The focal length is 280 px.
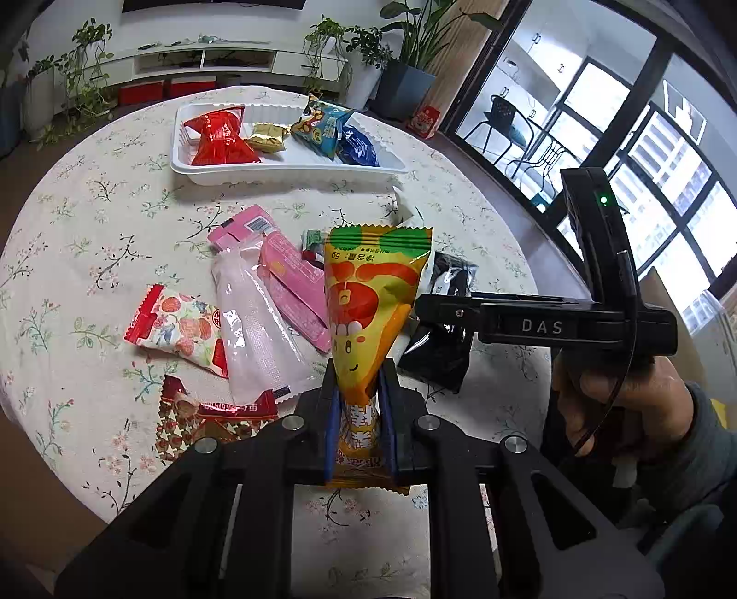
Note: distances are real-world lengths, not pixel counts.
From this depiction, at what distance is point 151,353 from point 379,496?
0.527 feet

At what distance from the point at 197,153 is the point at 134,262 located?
0.481 feet

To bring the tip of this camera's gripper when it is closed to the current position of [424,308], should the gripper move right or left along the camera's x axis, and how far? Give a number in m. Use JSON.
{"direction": "right", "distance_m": 0.041}

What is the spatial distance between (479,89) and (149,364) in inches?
135.28

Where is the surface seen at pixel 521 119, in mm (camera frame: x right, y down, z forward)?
(1728, -1920, 2249)

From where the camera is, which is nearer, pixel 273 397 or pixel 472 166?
pixel 273 397

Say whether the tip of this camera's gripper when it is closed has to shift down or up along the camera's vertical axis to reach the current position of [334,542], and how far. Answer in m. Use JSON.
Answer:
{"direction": "down", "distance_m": 0.097}

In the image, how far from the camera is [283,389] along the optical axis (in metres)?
0.152

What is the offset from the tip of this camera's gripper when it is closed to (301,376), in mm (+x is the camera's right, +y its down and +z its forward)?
(-33, 10, 27)

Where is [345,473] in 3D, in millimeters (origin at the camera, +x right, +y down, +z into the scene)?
(-6, 67, 94)

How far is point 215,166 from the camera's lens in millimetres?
217

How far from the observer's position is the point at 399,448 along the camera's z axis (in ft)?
0.230

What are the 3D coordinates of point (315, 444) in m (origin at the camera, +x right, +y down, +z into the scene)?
(-0.012, 0.040, 0.070)

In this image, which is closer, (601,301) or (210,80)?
(601,301)

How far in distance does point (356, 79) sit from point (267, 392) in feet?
8.244

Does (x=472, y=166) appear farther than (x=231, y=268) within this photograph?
Yes

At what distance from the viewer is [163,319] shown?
14.5 cm

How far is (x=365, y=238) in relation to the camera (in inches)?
4.32

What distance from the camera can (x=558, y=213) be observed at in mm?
2077

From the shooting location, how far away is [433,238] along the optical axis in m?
0.300

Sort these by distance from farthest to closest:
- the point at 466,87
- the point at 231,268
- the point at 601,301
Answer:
the point at 466,87 > the point at 231,268 > the point at 601,301

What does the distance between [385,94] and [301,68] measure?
807 mm

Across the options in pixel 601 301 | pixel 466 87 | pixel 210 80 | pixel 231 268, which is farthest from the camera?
pixel 466 87

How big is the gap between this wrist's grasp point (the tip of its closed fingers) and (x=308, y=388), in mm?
41

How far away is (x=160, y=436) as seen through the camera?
0.371 ft

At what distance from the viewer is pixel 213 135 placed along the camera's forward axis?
0.238 m

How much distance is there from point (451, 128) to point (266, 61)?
2049 mm
